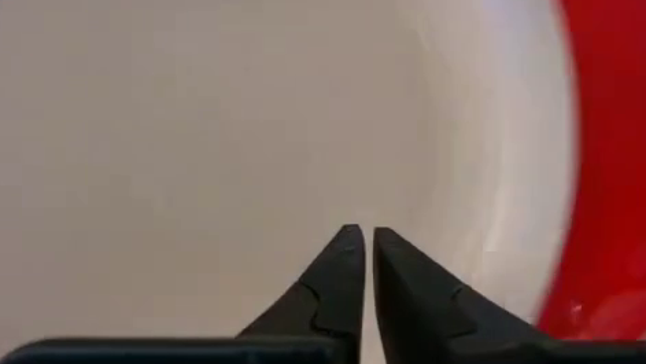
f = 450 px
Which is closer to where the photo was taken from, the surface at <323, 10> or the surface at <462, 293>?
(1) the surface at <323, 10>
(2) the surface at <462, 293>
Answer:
2
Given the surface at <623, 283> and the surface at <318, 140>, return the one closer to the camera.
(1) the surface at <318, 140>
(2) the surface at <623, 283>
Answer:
1
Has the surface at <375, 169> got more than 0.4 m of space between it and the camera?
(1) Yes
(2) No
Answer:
2
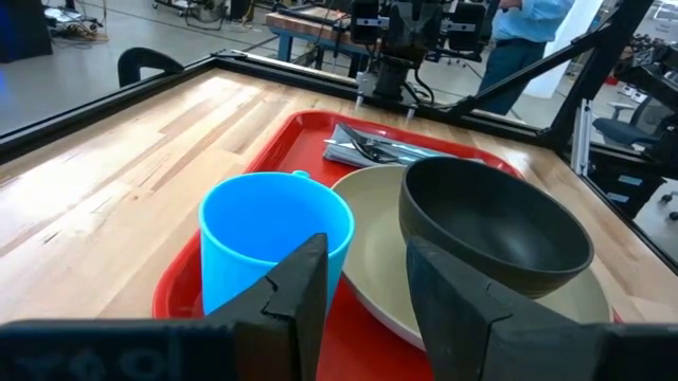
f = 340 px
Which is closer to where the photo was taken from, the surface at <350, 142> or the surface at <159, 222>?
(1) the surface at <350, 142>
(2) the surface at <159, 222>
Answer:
2
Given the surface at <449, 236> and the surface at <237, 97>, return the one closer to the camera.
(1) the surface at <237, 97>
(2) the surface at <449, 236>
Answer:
2
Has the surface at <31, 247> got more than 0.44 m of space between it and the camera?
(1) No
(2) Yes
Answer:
1
